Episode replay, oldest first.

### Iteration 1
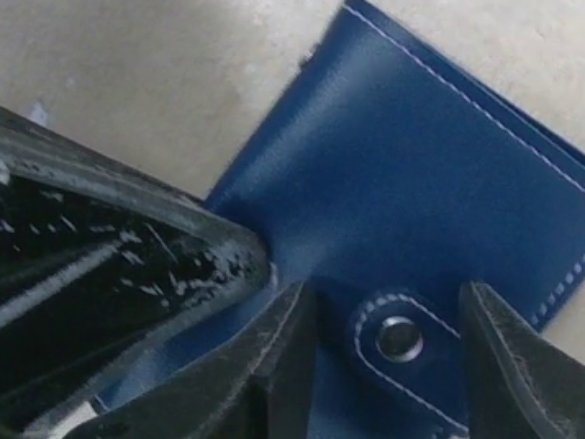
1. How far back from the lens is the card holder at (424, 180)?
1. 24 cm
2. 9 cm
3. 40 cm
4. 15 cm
4.
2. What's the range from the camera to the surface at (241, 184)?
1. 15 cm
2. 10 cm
1.

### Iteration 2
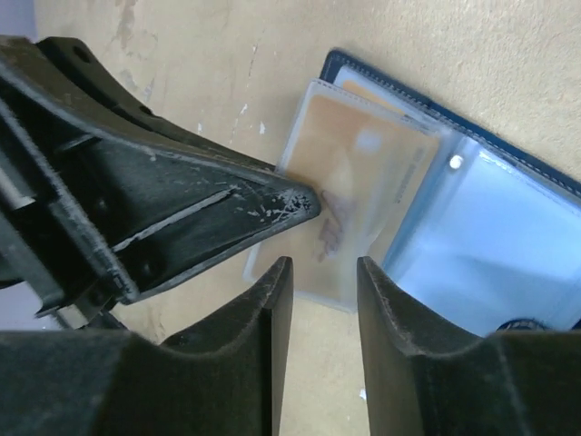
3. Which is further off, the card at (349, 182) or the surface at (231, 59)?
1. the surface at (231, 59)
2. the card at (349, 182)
1.
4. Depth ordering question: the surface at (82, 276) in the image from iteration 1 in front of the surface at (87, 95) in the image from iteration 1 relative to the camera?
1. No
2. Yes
2.
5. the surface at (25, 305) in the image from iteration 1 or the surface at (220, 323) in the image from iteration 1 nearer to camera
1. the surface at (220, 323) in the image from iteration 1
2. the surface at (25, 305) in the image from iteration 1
2.
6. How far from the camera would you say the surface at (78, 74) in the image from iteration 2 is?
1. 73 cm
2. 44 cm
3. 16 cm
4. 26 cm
3.
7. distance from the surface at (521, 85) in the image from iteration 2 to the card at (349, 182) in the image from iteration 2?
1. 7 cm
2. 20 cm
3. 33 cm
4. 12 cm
1.
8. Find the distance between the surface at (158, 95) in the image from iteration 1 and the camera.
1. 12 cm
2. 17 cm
2.
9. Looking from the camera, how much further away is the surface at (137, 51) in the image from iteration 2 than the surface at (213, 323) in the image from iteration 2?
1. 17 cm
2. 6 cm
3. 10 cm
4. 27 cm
4.
